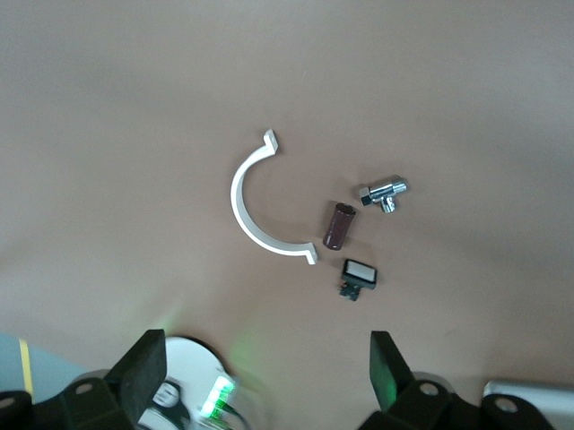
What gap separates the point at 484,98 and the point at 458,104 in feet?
0.089

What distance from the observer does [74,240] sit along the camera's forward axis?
2.076 ft

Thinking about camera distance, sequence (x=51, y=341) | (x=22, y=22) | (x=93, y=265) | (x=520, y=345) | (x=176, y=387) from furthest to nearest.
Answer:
(x=51, y=341), (x=93, y=265), (x=176, y=387), (x=520, y=345), (x=22, y=22)

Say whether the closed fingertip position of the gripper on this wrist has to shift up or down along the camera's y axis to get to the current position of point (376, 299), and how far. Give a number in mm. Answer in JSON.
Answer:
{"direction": "down", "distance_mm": 65}

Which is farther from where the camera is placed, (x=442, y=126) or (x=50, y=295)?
(x=50, y=295)

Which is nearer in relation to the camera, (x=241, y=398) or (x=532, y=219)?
(x=532, y=219)

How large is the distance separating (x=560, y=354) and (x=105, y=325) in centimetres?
82.2

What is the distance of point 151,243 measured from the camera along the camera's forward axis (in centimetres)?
59.6

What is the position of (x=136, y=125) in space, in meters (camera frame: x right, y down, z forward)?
(-0.222, -0.135, 0.501)

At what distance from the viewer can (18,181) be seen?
1.964 feet

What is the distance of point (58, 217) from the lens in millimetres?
616

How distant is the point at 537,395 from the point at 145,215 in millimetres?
682

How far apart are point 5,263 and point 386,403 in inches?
33.38

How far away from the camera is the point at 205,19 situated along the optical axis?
417 millimetres

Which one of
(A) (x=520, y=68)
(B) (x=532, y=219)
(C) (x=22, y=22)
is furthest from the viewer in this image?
(C) (x=22, y=22)

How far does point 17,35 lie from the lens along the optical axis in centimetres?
47.9

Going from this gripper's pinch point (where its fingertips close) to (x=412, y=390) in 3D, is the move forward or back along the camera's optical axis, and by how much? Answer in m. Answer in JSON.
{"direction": "back", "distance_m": 0.058}

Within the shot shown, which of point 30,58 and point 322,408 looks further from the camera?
point 322,408

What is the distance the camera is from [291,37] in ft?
1.329

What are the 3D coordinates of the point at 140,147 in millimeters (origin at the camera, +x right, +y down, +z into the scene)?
(-223, -107, 516)

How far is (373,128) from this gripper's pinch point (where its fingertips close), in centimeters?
33.9

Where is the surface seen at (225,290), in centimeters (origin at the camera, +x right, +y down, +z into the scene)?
(-11.2, 12.5, 60.6)

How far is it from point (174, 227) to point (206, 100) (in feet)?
0.714

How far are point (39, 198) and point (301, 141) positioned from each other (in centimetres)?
48.6

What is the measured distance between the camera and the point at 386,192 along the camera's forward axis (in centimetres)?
44.4

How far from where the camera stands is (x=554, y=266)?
0.459m

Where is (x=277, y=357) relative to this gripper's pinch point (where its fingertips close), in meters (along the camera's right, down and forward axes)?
(-0.013, 0.200, 0.489)
